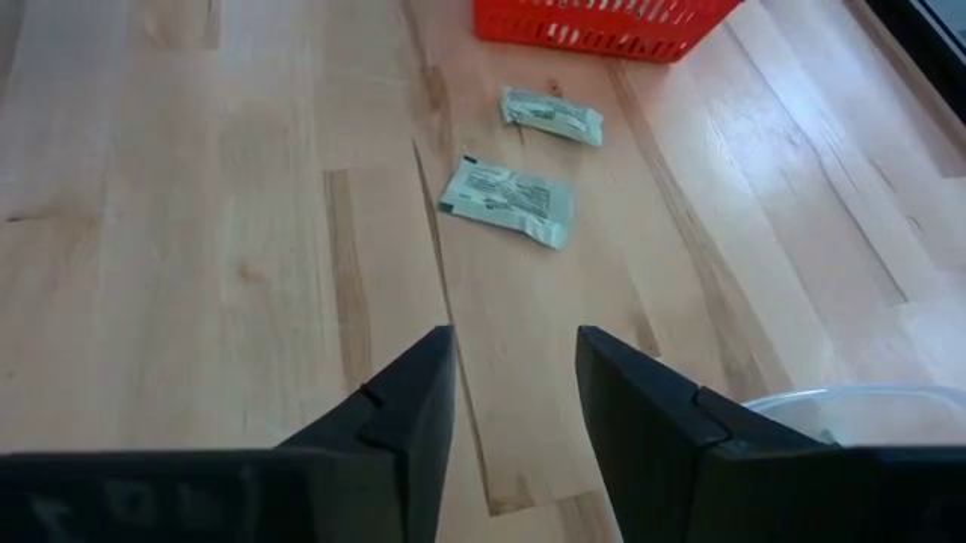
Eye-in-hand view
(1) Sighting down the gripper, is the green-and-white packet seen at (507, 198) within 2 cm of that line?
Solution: Yep
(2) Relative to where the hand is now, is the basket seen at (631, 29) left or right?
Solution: Right
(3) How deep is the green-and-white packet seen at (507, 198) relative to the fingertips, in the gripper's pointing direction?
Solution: 12.9 cm
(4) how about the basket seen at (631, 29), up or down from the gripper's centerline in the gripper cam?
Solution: Up
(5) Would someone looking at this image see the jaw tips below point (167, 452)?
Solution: Nope
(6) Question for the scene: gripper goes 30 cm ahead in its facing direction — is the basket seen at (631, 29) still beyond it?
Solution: Nope
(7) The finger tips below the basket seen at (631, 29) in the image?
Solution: Yep
